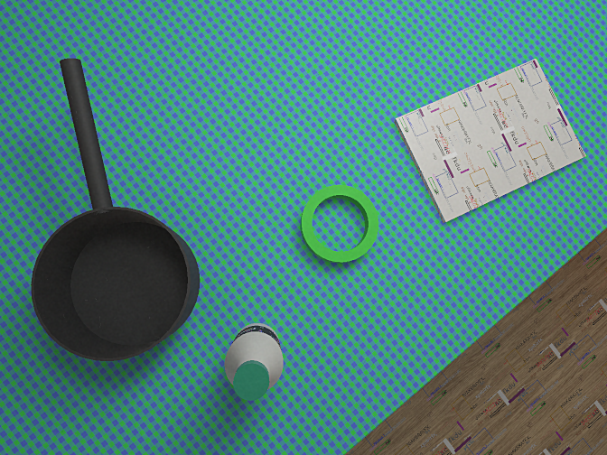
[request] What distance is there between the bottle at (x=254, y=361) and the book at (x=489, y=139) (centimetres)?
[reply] 47 centimeters
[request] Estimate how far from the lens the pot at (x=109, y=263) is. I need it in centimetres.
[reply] 62 centimeters
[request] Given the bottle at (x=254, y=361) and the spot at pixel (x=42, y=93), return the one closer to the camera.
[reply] The bottle at (x=254, y=361)
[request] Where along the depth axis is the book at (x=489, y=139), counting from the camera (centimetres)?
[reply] 67 centimeters
